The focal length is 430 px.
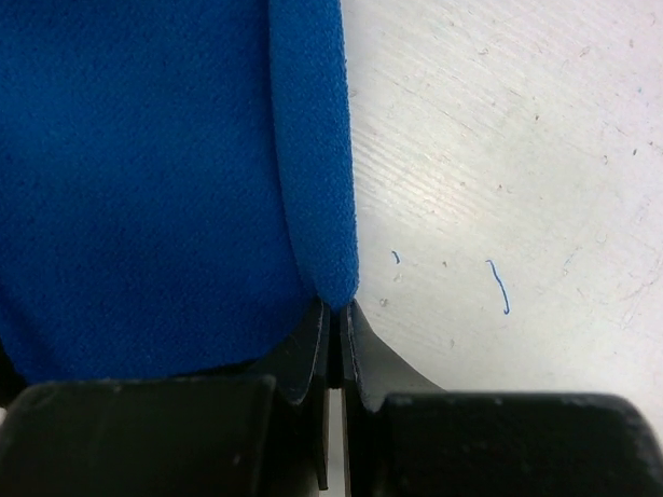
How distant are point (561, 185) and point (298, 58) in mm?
112

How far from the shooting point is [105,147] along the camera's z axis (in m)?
0.134

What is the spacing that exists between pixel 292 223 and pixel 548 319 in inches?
4.40

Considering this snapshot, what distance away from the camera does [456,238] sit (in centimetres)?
16.1

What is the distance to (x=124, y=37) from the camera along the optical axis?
0.134m

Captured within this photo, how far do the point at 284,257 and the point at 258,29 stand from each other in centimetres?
7.5

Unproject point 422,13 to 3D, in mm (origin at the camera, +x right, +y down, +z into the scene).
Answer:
(32, -84, 151)

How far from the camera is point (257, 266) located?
5.74 inches

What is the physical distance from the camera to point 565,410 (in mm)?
32

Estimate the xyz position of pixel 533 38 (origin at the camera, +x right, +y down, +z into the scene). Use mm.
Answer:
(76, -79, 158)

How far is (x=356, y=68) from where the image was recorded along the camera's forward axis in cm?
14.9

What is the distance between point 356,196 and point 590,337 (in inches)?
4.59

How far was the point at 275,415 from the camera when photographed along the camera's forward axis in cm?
3.9

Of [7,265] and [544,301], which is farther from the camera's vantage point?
[544,301]

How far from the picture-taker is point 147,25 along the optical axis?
0.135 meters

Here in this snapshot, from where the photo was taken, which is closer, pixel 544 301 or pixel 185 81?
pixel 185 81

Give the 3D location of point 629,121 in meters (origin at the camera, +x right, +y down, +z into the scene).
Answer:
(0.120, -0.051, 0.167)

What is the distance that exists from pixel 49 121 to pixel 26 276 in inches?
1.92

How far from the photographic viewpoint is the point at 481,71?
0.156 metres

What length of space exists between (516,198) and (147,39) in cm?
14.1
